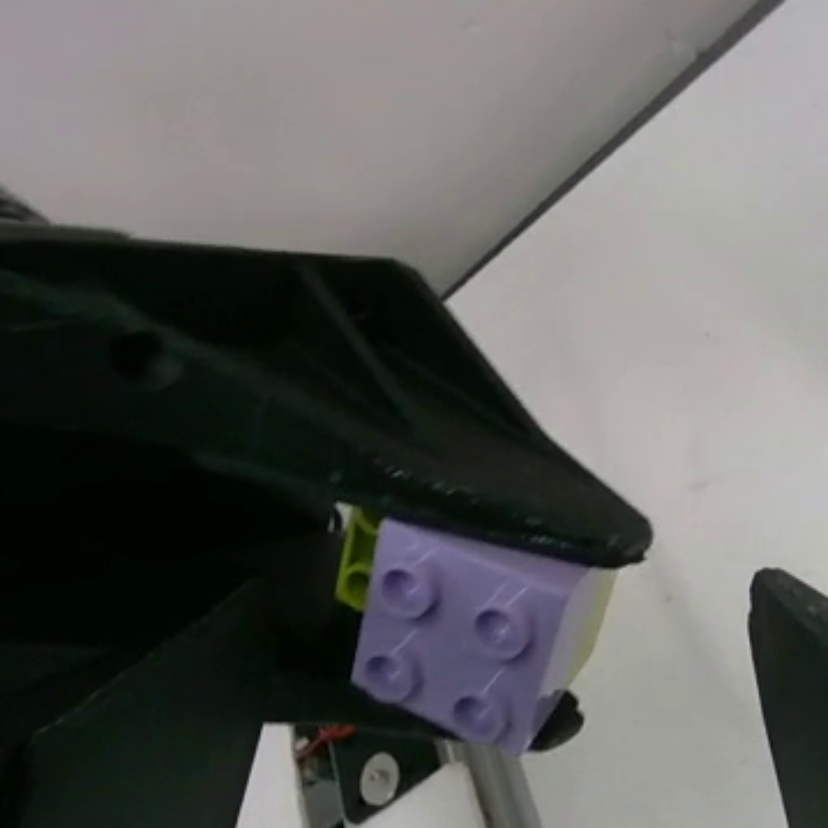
<question>Would pushing the yellow-green lego near (347, 577) toward the purple lego near (476, 630) send it rightward in this image?</question>
<answer>Yes</answer>
<question>If the image were flipped left-to-right, on which side of the purple lego near (476, 630) would the yellow-green lego near (347, 577) be, right or left?</question>
<answer>Right</answer>
